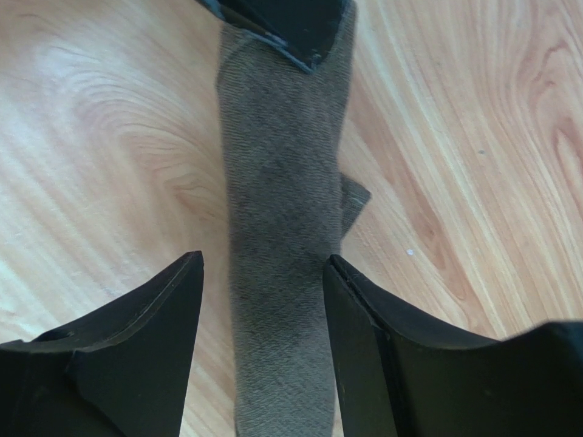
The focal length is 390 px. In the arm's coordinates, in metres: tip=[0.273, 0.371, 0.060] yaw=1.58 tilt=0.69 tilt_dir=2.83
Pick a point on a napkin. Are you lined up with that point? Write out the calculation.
Napkin: pixel (281, 227)
Where the gripper would land if it went straight down: (259, 259)
Error right in the picture ≈ 0.009 m
Error up in the picture ≈ 0.012 m
Picture right, in the arm's axes = (cos(yaw), sin(yaw)) = (cos(1.58), sin(1.58)) = (-0.009, 1.000)
Picture up, in the arm's axes = (-sin(yaw), cos(yaw)) = (-1.000, -0.009)
Move = error right × picture right + error up × picture up = 0.009 × (-0.009, 1.000) + 0.012 × (-1.000, -0.009) = (-0.012, 0.009) m
Goal = tip + move = (0.273, 0.371) + (-0.012, 0.009) = (0.261, 0.380) m
Distance to move = √((-0.012)² + 0.009²) = 0.015 m
Lined up (within 0.02 m)? 0.015 < 0.02, so yes
